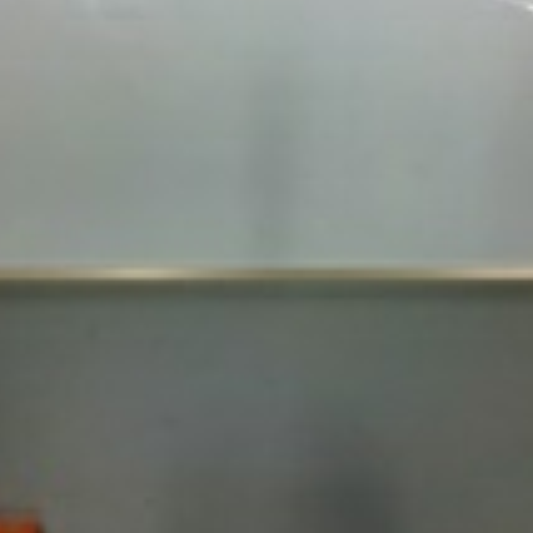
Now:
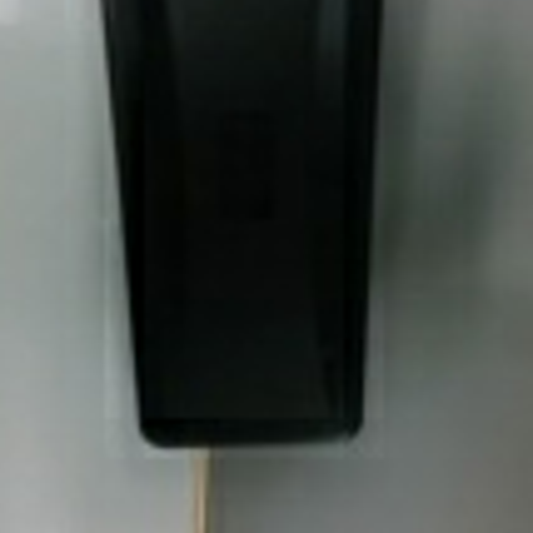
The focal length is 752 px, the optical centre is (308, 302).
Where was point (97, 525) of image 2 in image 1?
out of view
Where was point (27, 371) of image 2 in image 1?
out of view
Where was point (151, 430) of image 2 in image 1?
out of view
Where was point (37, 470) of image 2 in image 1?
out of view
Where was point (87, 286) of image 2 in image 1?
out of view
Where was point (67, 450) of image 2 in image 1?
out of view
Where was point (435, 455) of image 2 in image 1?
out of view
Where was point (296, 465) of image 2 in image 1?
out of view
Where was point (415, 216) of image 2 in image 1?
out of view
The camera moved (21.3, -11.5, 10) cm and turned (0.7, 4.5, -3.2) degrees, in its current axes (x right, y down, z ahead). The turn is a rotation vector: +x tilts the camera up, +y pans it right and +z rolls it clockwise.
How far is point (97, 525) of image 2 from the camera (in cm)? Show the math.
Match in image 1: out of view, so can't triangulate
Estimated depth ~ 21.2 cm
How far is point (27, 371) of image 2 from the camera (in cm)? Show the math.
Match in image 1: out of view, so can't triangulate
Estimated depth ~ 19.3 cm
